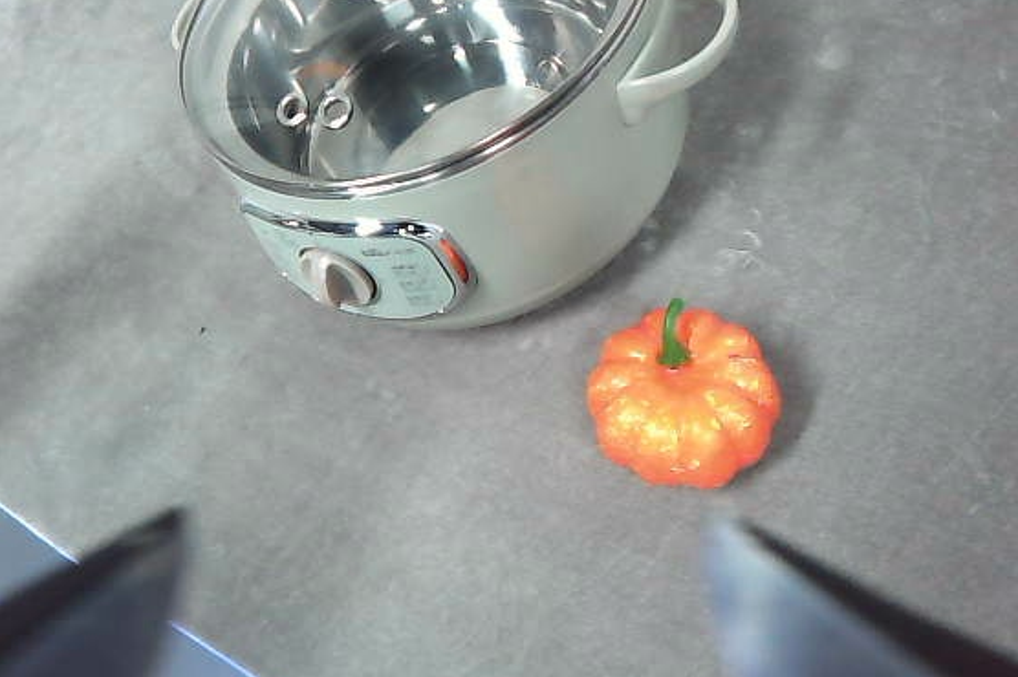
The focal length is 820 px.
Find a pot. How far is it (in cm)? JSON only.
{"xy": [508, 205], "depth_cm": 36.1}
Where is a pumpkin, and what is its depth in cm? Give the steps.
Location: (685, 397)
Endpoints: (598, 360), (772, 437)
Apparent size = √((772 - 598)² + (437 - 360)²) = 190 px
Real size ≈ 8.1 cm
Depth = focal length · real size / apparent size = 820 · 8.1 / 190 = 35.0 cm
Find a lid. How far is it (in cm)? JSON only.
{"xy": [416, 41], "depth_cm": 50.9}
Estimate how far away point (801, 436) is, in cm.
38.1
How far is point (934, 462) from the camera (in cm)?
35.8
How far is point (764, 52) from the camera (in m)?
0.489
